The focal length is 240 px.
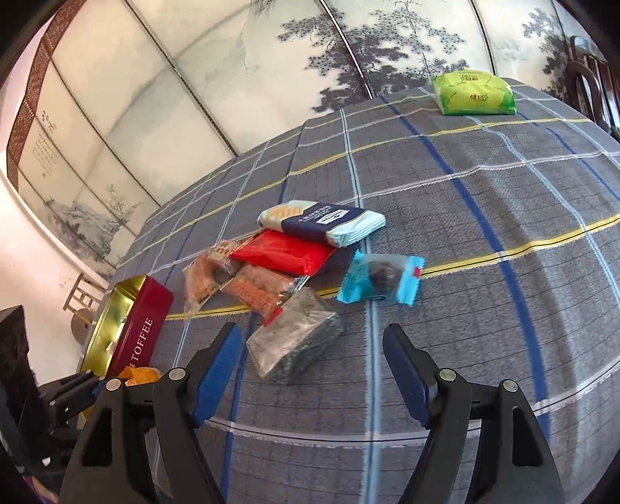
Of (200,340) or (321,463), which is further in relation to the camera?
(200,340)

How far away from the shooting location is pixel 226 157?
30.22 inches

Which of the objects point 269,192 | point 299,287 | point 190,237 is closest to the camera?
point 299,287

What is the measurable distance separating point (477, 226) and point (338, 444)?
186mm

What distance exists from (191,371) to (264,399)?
9.9 cm

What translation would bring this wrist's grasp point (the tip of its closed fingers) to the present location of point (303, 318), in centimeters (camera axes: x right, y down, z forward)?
(-0.6, -0.1, 2.0)

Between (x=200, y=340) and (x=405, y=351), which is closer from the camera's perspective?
(x=405, y=351)

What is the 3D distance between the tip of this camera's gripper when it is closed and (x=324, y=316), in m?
0.017

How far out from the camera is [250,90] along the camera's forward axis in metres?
0.576

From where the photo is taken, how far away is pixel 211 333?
0.218 m

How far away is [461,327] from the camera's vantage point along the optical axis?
0.122 meters

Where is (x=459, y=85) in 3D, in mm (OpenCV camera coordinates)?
(229, -272, 236)

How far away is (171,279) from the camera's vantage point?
0.333 metres

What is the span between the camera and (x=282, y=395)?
0.148m

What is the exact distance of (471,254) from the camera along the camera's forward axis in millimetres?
147

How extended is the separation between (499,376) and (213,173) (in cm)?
73.6

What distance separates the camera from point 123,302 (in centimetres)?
34.8

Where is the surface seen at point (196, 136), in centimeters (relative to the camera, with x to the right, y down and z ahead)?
(-40.6, -44.9, 69.5)

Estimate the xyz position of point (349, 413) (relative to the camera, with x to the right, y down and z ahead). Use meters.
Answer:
(0.024, 0.091, 0.123)

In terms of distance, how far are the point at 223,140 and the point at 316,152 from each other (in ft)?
1.710

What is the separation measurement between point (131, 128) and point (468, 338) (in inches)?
43.75

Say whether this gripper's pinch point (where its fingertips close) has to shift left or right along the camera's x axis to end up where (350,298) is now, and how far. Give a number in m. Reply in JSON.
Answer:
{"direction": "right", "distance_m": 0.025}

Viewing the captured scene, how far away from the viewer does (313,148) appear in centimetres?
38.5

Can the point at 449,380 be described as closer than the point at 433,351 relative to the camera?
Yes

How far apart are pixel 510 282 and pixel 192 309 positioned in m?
0.285

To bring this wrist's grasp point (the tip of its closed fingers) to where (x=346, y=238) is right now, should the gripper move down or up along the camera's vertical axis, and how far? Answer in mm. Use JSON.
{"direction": "up", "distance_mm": 55}

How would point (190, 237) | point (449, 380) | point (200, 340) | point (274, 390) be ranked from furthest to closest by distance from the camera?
point (190, 237)
point (200, 340)
point (274, 390)
point (449, 380)
